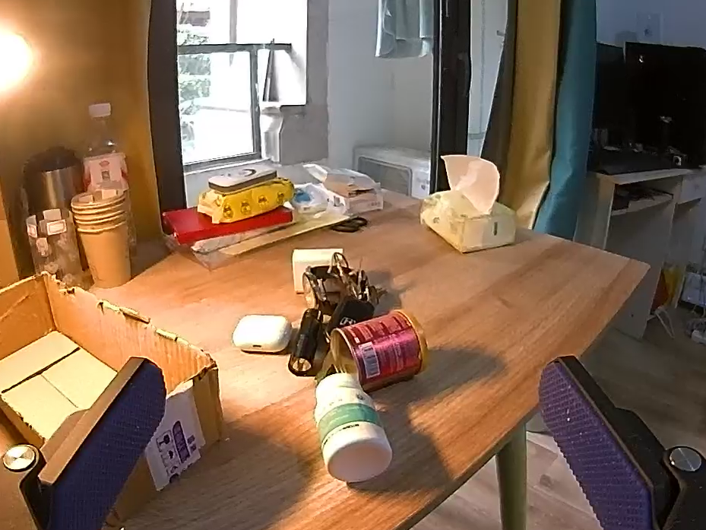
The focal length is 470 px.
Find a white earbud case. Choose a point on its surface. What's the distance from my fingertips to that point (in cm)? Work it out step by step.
Where the fingertips would meet: pixel (355, 352), depth ≈ 12.9 cm
White earbud case: pixel (261, 332), depth ≈ 41.3 cm
Forward = object depth − fingertip depth = 41.3 − 12.9 = 28.4 cm
Right of the fingertips ≈ -8.3 cm
Down from the fingertips ≈ 6.3 cm
Straight-line distance = √(forward² + right² + down²) = √(28.4² + (-8.3)² + 6.3²) = 30.3 cm
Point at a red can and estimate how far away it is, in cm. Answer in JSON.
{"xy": [381, 344], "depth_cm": 34.3}
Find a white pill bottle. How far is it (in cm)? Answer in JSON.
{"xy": [350, 425], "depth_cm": 26.7}
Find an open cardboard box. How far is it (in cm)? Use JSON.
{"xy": [84, 365], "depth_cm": 36.8}
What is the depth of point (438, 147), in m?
1.300
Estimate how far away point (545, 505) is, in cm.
90.0
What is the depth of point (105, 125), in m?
0.559
